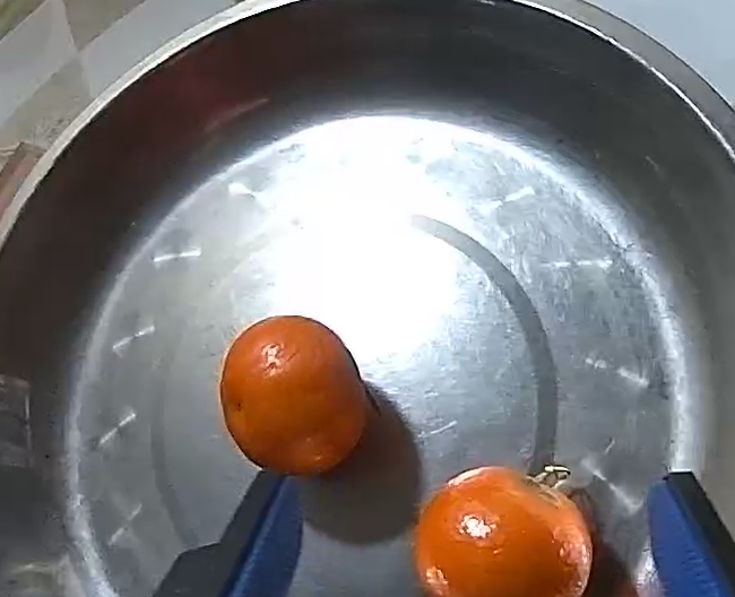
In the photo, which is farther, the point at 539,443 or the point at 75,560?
the point at 75,560

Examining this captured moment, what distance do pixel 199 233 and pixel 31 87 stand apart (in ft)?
0.440

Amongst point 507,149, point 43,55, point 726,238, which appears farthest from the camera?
point 43,55

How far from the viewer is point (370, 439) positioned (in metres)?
0.174

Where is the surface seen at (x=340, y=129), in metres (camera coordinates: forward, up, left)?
(0.208, 0.051, 0.009)

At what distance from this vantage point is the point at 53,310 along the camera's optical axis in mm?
204

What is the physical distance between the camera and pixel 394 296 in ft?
0.608

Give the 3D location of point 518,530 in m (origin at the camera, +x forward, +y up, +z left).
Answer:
(0.125, -0.044, -0.028)

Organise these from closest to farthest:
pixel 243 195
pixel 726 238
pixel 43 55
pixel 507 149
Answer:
pixel 726 238
pixel 507 149
pixel 243 195
pixel 43 55

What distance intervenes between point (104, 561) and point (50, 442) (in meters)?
0.040

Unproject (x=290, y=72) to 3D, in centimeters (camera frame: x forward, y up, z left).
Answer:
(20.9, 7.0, 2.6)

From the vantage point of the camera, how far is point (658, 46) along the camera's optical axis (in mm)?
150

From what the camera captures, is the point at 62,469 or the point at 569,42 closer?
the point at 569,42

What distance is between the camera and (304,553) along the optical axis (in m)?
0.170

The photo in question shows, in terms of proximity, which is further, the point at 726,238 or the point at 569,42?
the point at 569,42

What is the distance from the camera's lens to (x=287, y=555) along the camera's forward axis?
0.348 feet

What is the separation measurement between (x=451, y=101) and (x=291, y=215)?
2.28 inches

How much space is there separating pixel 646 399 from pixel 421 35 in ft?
0.395

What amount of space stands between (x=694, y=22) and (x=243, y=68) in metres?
0.141

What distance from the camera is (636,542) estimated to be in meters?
0.144

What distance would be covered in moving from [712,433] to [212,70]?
17.6 cm

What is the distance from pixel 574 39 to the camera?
0.164 meters

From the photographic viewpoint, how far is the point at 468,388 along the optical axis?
17.0 cm
